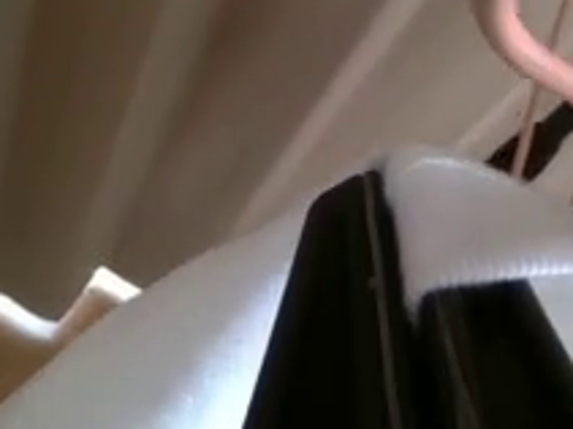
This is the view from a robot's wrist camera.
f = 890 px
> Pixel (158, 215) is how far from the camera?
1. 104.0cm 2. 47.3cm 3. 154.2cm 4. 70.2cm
1. 104.0cm
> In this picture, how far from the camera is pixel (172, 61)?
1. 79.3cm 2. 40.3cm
1. 79.3cm
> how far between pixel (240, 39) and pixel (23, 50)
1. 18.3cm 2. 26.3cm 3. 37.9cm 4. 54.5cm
1. 18.3cm
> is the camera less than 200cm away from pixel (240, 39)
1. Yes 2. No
1. Yes
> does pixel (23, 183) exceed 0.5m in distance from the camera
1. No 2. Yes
2. Yes
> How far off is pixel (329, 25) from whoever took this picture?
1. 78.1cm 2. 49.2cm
1. 78.1cm
